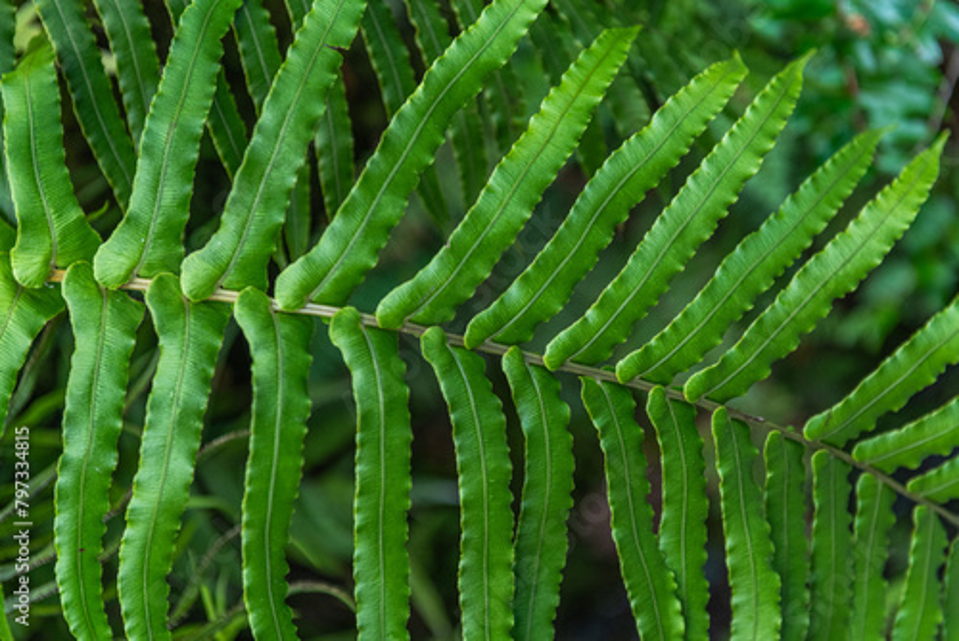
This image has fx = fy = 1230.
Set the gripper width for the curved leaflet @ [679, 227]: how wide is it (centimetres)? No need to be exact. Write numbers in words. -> one centimetre
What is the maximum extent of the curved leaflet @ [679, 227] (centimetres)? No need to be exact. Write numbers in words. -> ten centimetres
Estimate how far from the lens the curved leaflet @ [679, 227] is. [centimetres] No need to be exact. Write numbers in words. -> thirty centimetres
